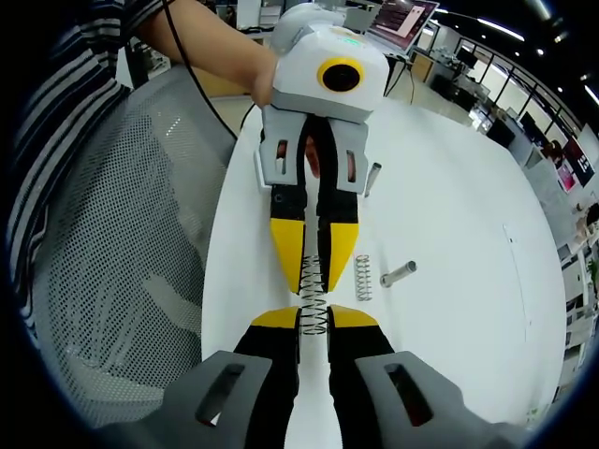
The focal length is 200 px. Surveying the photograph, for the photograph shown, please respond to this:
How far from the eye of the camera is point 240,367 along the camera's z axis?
0.050 meters

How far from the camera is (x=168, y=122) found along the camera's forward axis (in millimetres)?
179

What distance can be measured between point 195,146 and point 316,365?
30.8 cm

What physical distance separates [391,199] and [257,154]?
21.9cm

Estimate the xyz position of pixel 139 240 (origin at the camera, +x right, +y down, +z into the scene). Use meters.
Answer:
(-0.174, 0.020, 0.151)

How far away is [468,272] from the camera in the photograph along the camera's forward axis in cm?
22.6

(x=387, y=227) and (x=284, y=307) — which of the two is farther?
(x=387, y=227)

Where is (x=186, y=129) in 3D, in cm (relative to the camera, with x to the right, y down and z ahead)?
(-16.5, -12.6, 21.2)

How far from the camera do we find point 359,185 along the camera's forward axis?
0.449 feet

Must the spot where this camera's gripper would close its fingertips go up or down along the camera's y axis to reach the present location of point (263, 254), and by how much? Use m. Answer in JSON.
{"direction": "up", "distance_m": 0.025}

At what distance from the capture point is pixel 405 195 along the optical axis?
0.286m

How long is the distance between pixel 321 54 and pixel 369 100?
0.151ft

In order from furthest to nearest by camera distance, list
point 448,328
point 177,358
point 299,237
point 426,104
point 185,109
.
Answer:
1. point 426,104
2. point 185,109
3. point 448,328
4. point 177,358
5. point 299,237

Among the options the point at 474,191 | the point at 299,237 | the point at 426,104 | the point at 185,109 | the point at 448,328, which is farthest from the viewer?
the point at 426,104

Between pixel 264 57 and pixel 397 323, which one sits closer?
pixel 264 57

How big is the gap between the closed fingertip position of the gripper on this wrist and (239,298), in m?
0.100

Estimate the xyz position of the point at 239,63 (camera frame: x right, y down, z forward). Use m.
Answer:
(-0.070, -0.162, 0.145)

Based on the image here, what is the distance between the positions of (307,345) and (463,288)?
0.234m

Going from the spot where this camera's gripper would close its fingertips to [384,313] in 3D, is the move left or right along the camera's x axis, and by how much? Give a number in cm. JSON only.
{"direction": "right", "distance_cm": 8.1}

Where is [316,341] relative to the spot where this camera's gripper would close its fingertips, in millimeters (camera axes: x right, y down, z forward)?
(5, 59, 48)

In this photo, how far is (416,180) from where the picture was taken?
30.9cm

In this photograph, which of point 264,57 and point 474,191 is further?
point 474,191

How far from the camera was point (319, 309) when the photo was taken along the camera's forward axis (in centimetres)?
11.8

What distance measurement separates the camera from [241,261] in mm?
209

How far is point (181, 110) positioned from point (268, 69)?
0.465ft

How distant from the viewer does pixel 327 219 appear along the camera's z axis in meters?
0.132

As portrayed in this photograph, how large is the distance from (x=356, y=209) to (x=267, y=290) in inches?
4.99
